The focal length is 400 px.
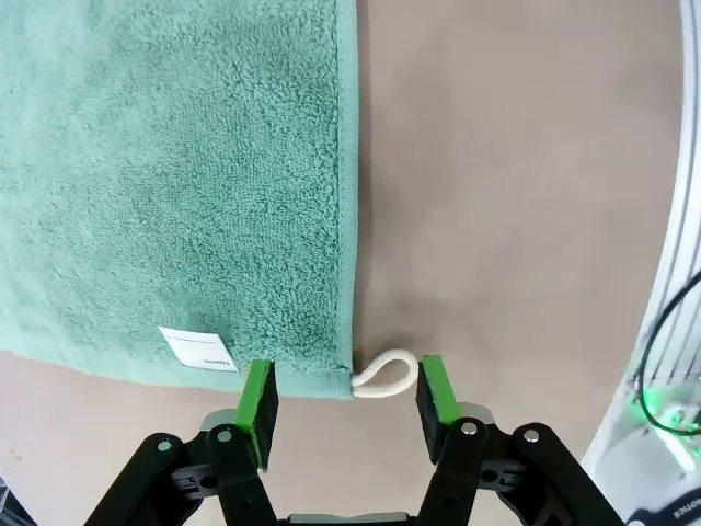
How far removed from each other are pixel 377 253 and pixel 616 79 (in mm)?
123

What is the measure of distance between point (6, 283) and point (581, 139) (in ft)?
1.03

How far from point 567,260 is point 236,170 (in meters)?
0.14

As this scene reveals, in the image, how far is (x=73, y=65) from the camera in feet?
0.43

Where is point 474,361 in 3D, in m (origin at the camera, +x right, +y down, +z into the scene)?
(0.058, 0.040, 0.171)

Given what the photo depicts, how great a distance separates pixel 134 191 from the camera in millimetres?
154

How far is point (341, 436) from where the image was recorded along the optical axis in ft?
0.64

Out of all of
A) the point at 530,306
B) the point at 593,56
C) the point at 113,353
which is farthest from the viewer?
the point at 113,353

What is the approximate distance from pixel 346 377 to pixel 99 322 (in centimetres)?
13.5

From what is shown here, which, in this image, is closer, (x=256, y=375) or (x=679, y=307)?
(x=256, y=375)

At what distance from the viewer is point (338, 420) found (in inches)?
7.54

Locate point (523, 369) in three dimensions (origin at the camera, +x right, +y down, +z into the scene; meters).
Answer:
(0.083, 0.046, 0.171)

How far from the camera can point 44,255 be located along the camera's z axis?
172mm

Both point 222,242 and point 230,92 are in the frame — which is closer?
point 230,92

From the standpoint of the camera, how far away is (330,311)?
16.7 cm

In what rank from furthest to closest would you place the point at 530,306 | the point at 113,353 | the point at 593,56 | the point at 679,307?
1. the point at 679,307
2. the point at 113,353
3. the point at 530,306
4. the point at 593,56

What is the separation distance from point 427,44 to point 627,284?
13.4 centimetres

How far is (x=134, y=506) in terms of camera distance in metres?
0.07

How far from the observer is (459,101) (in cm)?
13.1

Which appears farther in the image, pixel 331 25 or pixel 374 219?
pixel 374 219

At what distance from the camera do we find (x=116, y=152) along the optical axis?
5.83 inches

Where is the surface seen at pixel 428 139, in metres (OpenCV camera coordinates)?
(0.030, -0.049, 0.138)

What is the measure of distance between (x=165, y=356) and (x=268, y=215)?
96mm
